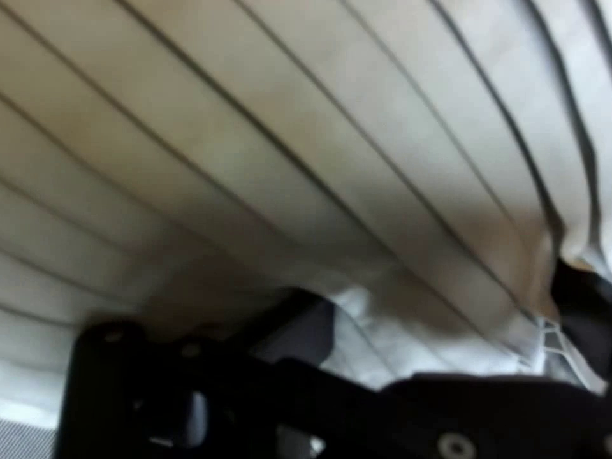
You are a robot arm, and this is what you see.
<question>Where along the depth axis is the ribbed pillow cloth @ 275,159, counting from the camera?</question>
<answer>0.114 meters.</answer>
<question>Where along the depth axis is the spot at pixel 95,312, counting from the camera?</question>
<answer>0.116 meters.</answer>
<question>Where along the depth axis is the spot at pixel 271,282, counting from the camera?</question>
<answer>0.127 meters.</answer>
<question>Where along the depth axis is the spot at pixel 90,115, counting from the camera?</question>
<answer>0.102 meters.</answer>
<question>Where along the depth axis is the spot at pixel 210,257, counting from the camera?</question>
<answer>0.120 meters.</answer>
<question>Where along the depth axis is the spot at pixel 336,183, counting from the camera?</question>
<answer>0.119 meters.</answer>
